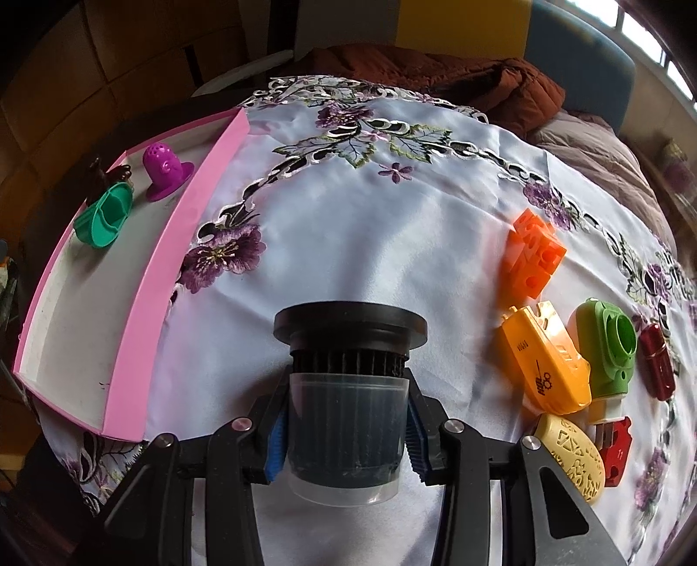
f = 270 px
Work out how far the surface at <223, 412> is from the camera's viewpoint.
A: 0.23 metres B: 0.11 metres
=> B: 0.11 metres
The surface at <254, 164> vs the black filter cartridge at <349, 388>: is the first one nearer the camera?
A: No B: Yes
=> A: No
How far is the surface at <192, 460> from me, looking through this camera?
A: 0.04 metres B: 0.16 metres C: 0.10 metres D: 0.06 metres
=> D: 0.06 metres
Which has the larger depth value, the surface at <458, 492> or the surface at <382, 507>?
A: the surface at <458, 492> B: the surface at <382, 507>
=> B: the surface at <382, 507>
Answer this for the image: the surface at <225, 283> closer to the camera than the surface at <123, 336>?
A: Yes B: No
=> B: No
